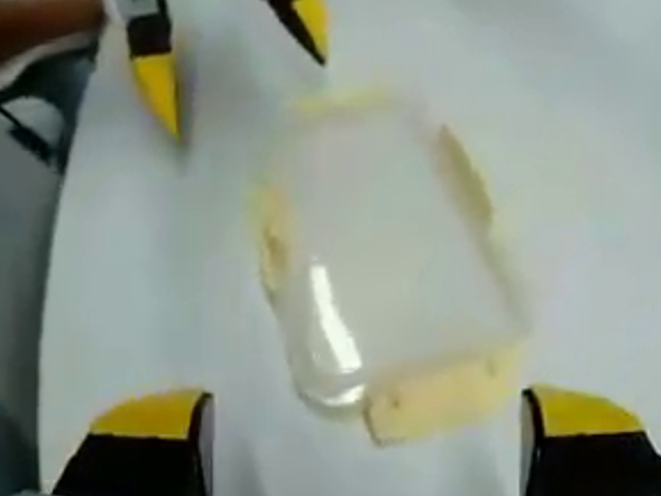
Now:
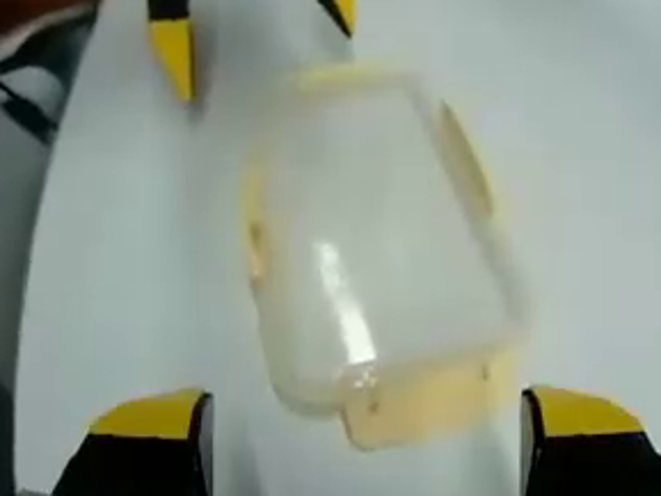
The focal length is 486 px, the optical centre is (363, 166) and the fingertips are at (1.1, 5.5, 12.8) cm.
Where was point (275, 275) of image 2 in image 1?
[291, 285]
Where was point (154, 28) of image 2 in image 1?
[137, 63]
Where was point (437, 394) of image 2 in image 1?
[449, 391]
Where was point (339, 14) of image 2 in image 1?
[312, 44]
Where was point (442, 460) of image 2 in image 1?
[455, 455]
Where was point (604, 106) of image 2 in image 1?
[593, 122]
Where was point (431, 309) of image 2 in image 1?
[437, 314]
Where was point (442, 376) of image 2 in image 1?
[452, 375]
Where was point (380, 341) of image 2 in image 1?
[392, 344]
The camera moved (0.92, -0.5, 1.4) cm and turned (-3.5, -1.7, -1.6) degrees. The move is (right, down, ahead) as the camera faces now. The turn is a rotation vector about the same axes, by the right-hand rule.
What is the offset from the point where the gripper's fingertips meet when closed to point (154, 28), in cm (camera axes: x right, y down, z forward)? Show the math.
Match in image 1: (137, 63)
Lens distortion: too large to triangulate
Depth ~ 22.9 cm
Right of the camera ~ -10.9 cm
Down from the camera ~ -7.2 cm
From the fingertips = (right, down, depth) - fingertips = (-10.9, -7.2, 22.9) - (1.1, 5.5, 12.8) = (-12.0, -12.7, 10.1) cm
Between the fingers? no
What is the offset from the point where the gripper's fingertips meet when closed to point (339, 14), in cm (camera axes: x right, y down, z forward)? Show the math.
Match in image 1: (312, 44)
Lens distortion: small
With the camera's turn undone = (312, 44) rotated by (3.5, 1.7, 1.6) degrees = (330, 11)
Shift in x = 330 - 339 = -9 px, too small to triangulate
Depth ~ 27.1 cm
Right of the camera ~ -1.4 cm
Down from the camera ~ -8.8 cm
From the fingertips = (right, down, depth) - fingertips = (-1.4, -8.8, 27.1) - (1.1, 5.5, 12.8) = (-2.5, -14.3, 14.3) cm
Between the fingers? no
